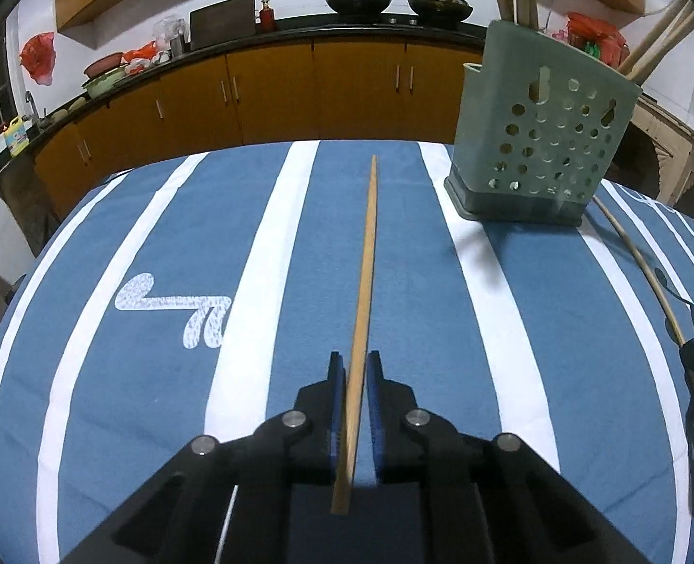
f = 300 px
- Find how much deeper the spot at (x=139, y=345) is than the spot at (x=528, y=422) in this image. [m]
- About 0.032 metres
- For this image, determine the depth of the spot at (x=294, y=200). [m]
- About 0.222 metres
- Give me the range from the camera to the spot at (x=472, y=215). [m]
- About 0.202 metres
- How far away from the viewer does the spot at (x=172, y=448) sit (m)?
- About 0.103 metres
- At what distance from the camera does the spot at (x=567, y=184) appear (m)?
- About 0.175 metres
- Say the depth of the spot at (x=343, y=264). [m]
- About 0.175 metres
